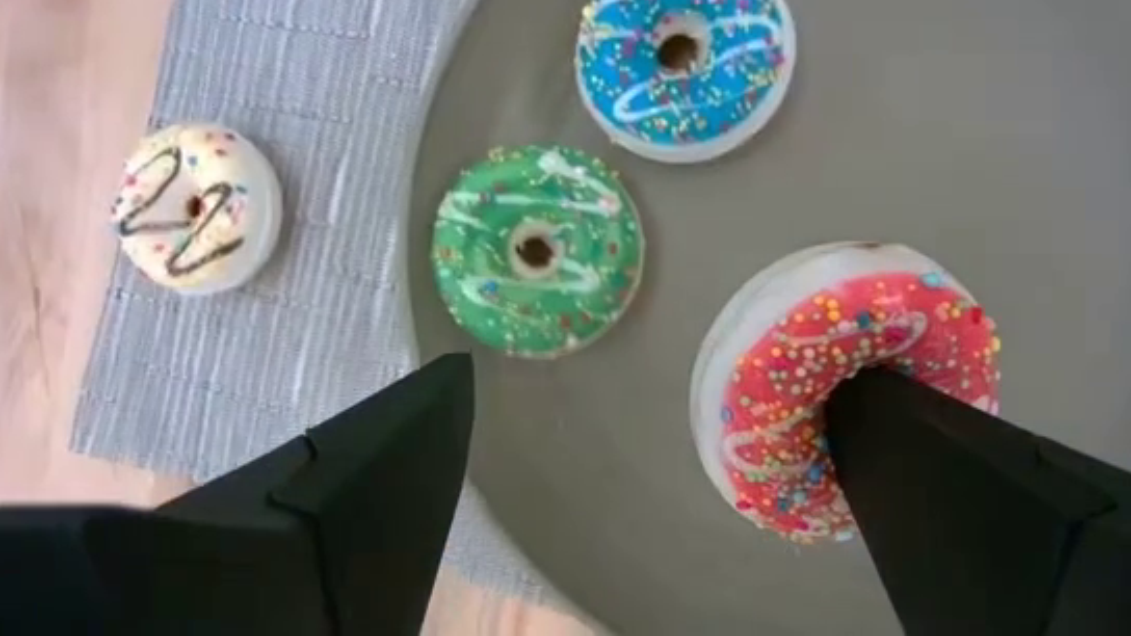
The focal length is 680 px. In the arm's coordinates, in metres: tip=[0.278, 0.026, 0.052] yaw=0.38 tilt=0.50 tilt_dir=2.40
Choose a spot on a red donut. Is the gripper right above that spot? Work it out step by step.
Red donut: pixel (778, 371)
Spot straight below the gripper: (687, 370)
Error right in the image ≈ 0.019 m
Error up in the image ≈ 0.003 m
Image right, in the arm's axes = (cos(yaw), sin(yaw)) = (cos(0.38), sin(0.38)) = (0.929, 0.371)
Image up, in the arm's axes = (-sin(yaw), cos(yaw)) = (-0.371, 0.929)
Move = error right × image right + error up × image up = 0.019 × (0.929, 0.371) + 0.003 × (-0.371, 0.929) = (0.017, 0.010) m
Target = tip + move = (0.278, 0.026) + (0.017, 0.010) = (0.295, 0.036) m
Length of the move = √(0.017² + 0.010²) = 0.01972 m
Lined up (within 0.02 m)? 0.01972 < 0.02, so yes
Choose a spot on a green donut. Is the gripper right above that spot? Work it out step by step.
Green donut: pixel (537, 250)
Spot straight below the gripper: (687, 370)
Error right in the image ≈ -0.032 m
Error up in the image ≈ 0.028 m
Image right, in the arm's axes = (cos(yaw), sin(yaw)) = (cos(0.38), sin(0.38)) = (0.929, 0.371)
Image up, in the arm's axes = (-sin(yaw), cos(yaw)) = (-0.371, 0.929)
Move = error right × image right + error up × image up = -0.032 × (0.929, 0.371) + 0.028 × (-0.371, 0.929) = (-0.040, 0.014) m
Target = tip + move = (0.278, 0.026) + (-0.040, 0.014) = (0.238, 0.040) m
Length of the move = √((-0.040)² + 0.014²) = 0.042 m
Lined up (within 0.02 m)? 0.042 ≥ 0.02, so no
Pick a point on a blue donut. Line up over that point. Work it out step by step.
Blue donut: pixel (685, 23)
Spot straight below the gripper: (687, 370)
Error right in the image ≈ 0.003 m
Error up in the image ≈ 0.076 m
Image right, in the arm's axes = (cos(yaw), sin(yaw)) = (cos(0.38), sin(0.38)) = (0.929, 0.371)
Image up, in the arm's axes = (-sin(yaw), cos(yaw)) = (-0.371, 0.929)
Move = error right × image right + error up × image up = 0.003 × (0.929, 0.371) + 0.076 × (-0.371, 0.929) = (-0.025, 0.072) m
Target = tip + move = (0.278, 0.026) + (-0.025, 0.072) = (0.253, 0.098) m
Length of the move = √((-0.025)² + 0.072²) = 0.076 m
Already lined up (within 0.02 m)? 0.076 ≥ 0.02, so no
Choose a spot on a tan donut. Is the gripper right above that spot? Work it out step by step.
Tan donut: pixel (196, 210)
Spot straight below the gripper: (687, 370)
Error right in the image ≈ -0.131 m
Error up in the image ≈ 0.042 m
Image right, in the arm's axes = (cos(yaw), sin(yaw)) = (cos(0.38), sin(0.38)) = (0.929, 0.371)
Image up, in the arm's axes = (-sin(yaw), cos(yaw)) = (-0.371, 0.929)
Move = error right × image right + error up × image up = -0.131 × (0.929, 0.371) + 0.042 × (-0.371, 0.929) = (-0.137, -0.010) m
Target = tip + move = (0.278, 0.026) + (-0.137, -0.010) = (0.141, 0.016) m
Length of the move = √((-0.137)² + (-0.010)²) = 0.137 m
Lined up (within 0.02 m)? 0.137 ≥ 0.02, so no
